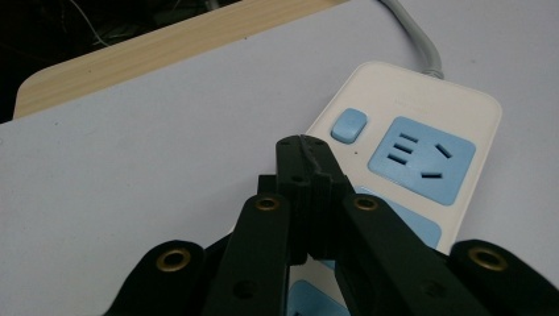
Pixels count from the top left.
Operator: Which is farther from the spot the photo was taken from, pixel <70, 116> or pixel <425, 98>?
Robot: Pixel <70, 116>
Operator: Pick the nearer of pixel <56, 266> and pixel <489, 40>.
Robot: Pixel <56, 266>
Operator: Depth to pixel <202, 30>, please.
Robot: 27.8 cm
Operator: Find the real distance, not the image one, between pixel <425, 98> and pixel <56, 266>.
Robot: 19.6 cm
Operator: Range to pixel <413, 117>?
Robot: 12.8 cm
